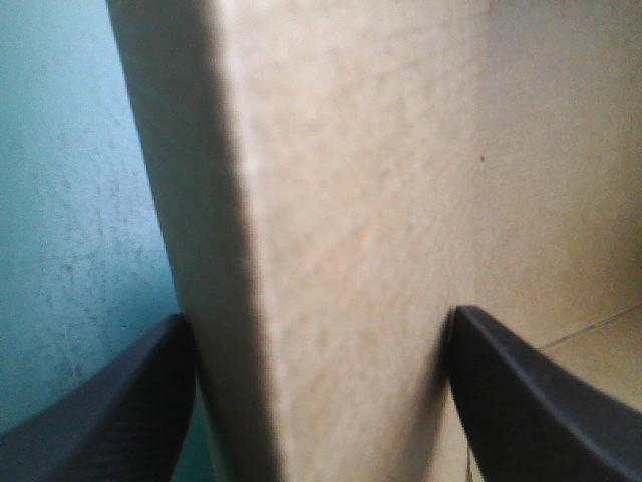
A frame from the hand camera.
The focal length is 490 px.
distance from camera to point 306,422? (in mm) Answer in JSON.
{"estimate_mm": 76}
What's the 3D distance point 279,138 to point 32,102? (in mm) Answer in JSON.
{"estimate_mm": 314}
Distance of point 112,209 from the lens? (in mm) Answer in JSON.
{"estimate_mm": 316}
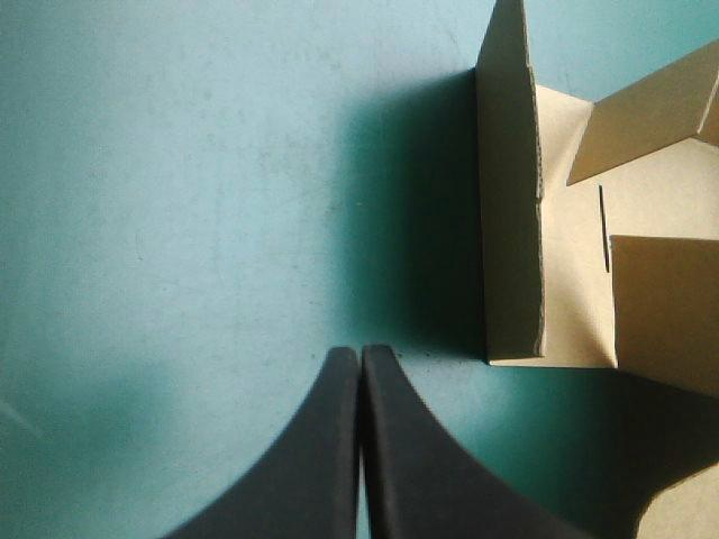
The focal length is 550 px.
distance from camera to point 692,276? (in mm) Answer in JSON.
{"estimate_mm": 303}
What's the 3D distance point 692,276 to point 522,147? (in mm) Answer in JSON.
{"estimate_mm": 128}
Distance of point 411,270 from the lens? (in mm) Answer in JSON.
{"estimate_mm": 301}
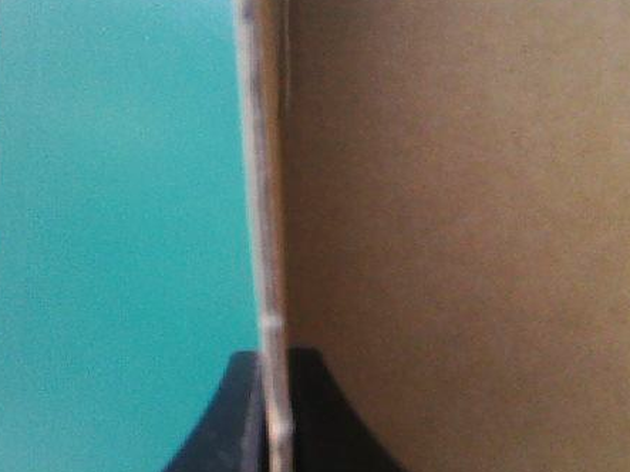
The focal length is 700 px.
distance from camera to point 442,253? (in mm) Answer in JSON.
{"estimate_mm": 157}
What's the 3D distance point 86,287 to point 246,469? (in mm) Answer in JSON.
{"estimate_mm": 382}
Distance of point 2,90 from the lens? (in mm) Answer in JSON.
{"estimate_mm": 456}
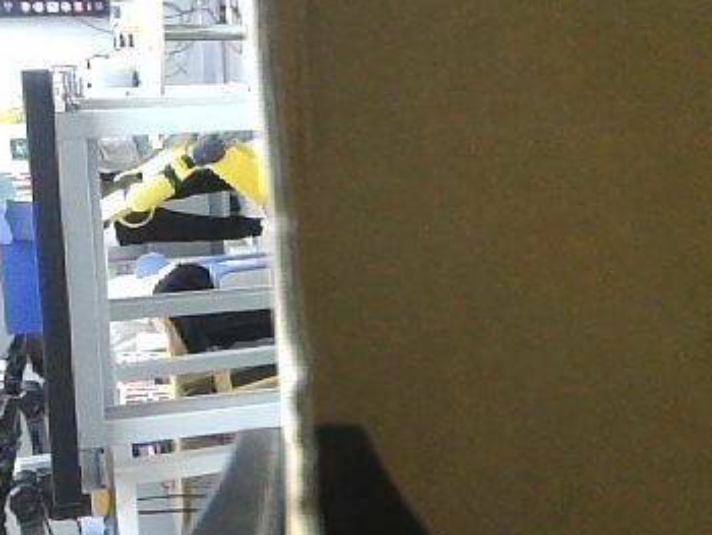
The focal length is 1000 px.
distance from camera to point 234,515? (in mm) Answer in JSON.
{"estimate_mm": 94}
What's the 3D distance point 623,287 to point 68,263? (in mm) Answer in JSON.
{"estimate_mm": 1319}
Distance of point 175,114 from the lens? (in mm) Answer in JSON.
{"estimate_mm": 1436}
